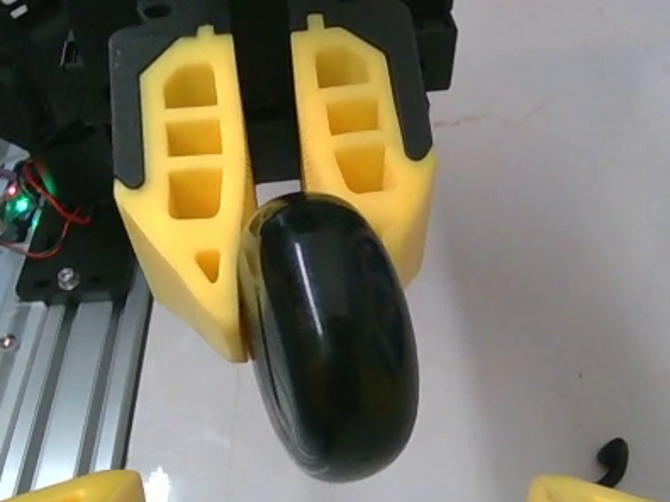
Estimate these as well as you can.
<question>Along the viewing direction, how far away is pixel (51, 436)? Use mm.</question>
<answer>350</answer>
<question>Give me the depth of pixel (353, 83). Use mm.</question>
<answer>144</answer>
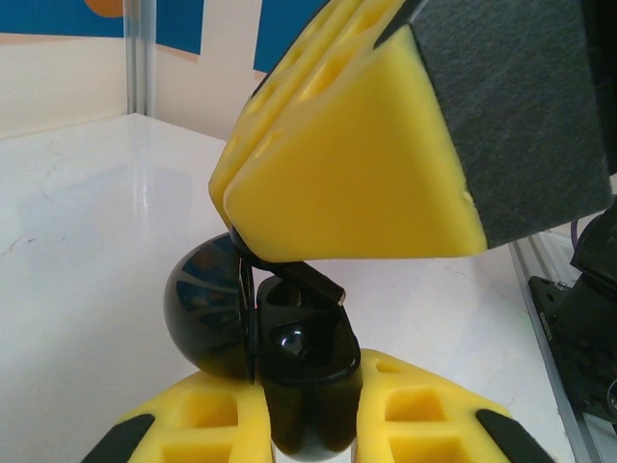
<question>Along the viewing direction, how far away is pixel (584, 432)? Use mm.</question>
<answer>289</answer>
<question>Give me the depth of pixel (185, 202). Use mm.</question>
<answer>471</answer>
